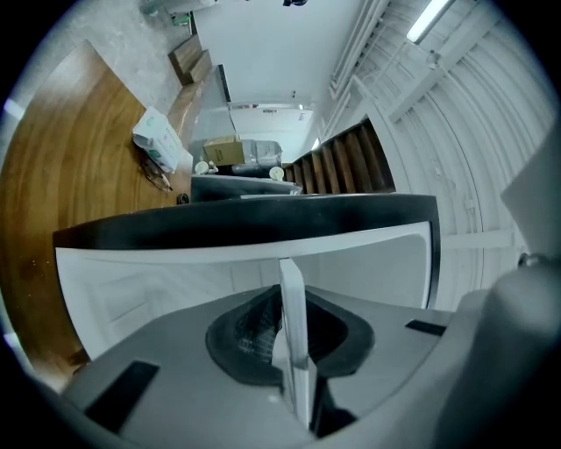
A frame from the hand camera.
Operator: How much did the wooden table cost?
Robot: The photo can't tell.
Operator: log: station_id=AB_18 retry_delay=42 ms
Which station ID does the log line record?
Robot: AB_18
Operator: I want to know how far the point at pixel <292, 307> is from the camera. Reply in plain English.
Robot: The camera is 7 centimetres from the point at pixel <292, 307>.
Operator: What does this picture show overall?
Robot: A sideways fisheye view from a gripper shows a grey and white container with a black rim, beside a wooden surface in a room with white walls and dark wooden stairs.
Operator: Pixel <351, 168> vs pixel <316, 118>: is the first one nearer the camera?
Robot: yes
Operator: In this picture, how far from the camera is pixel <298, 201>? Reply in plain English.
Robot: Approximately 6 centimetres.
Operator: Who is nearer to the camera, pixel <276, 147> or pixel <273, 135>? Reply in plain English.
Robot: Pixel <276, 147>.
